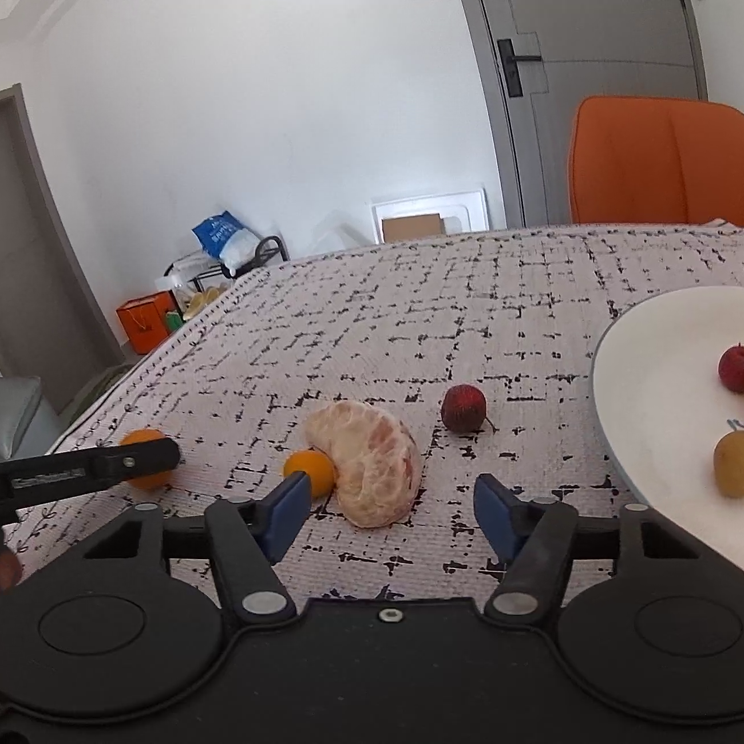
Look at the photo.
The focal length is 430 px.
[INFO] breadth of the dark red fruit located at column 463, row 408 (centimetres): 2.3
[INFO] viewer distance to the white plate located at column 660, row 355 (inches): 7.5
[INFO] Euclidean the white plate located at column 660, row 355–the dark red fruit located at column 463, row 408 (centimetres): 10.9
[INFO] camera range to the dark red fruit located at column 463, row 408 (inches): 8.0
